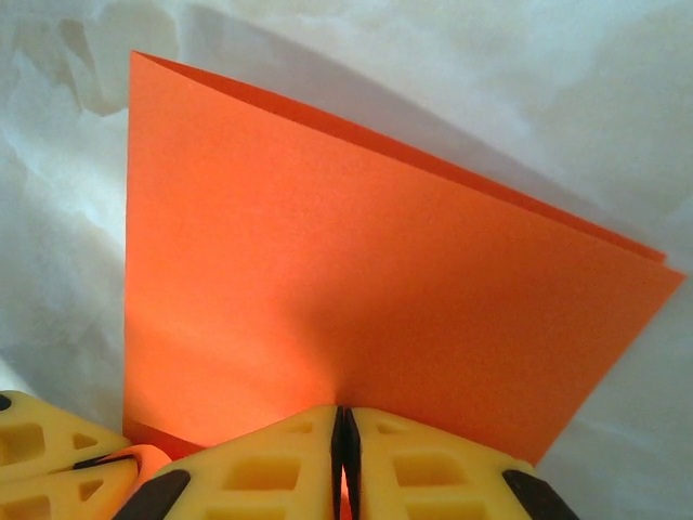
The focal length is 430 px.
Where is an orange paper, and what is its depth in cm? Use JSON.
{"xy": [316, 262], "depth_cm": 8.2}
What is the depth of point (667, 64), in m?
0.055
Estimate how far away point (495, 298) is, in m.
0.071
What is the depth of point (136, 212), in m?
0.098
